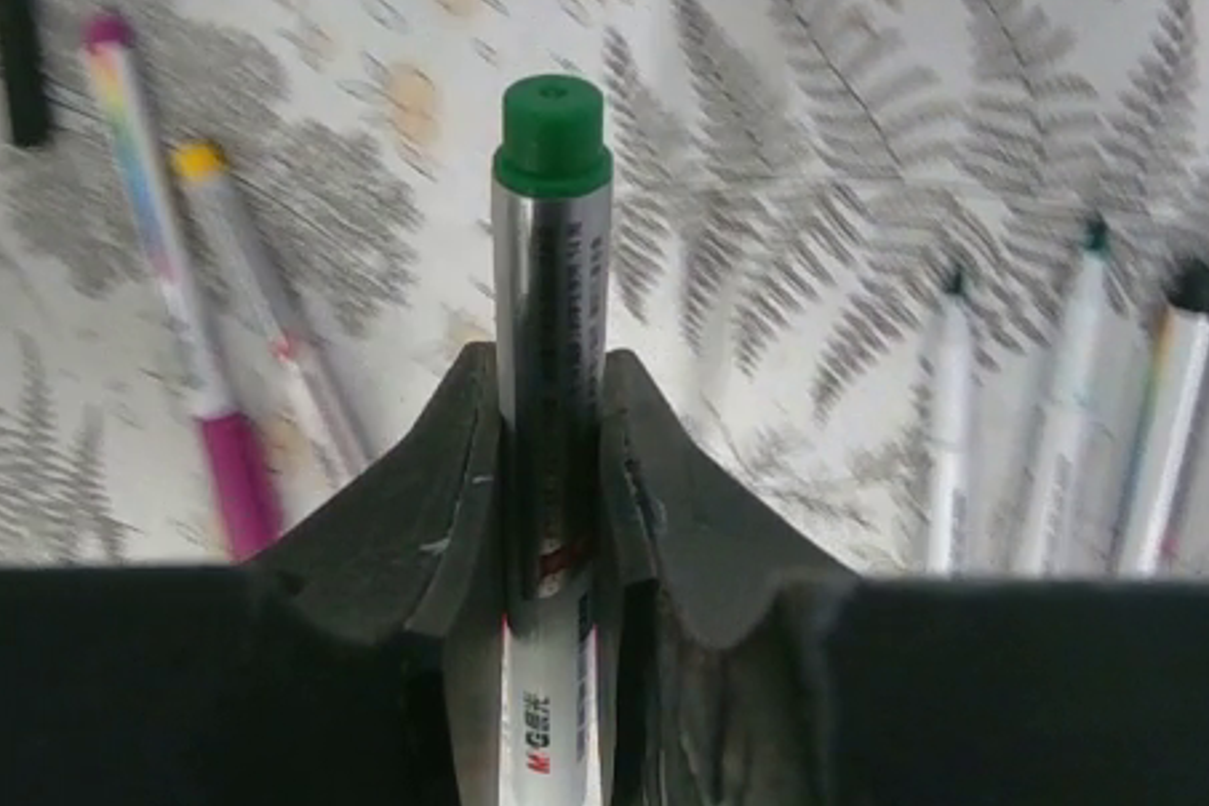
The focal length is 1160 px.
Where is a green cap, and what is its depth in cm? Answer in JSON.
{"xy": [553, 164], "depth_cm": 10.6}
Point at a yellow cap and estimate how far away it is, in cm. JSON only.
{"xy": [198, 164], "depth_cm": 27.3}
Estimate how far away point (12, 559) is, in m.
0.33
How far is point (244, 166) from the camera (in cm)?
27.5
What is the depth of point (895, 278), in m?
0.23
